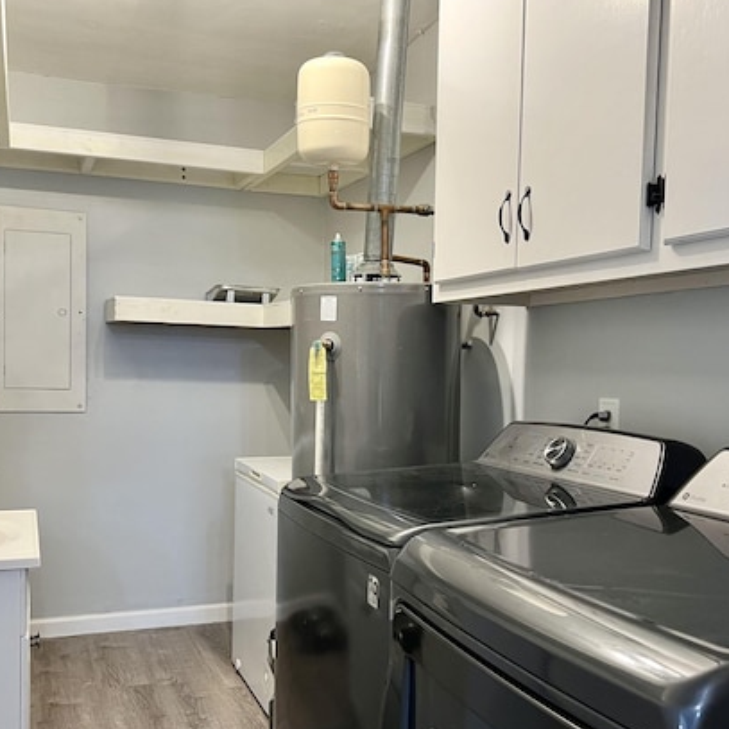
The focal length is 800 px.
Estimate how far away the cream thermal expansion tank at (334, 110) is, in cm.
228.7
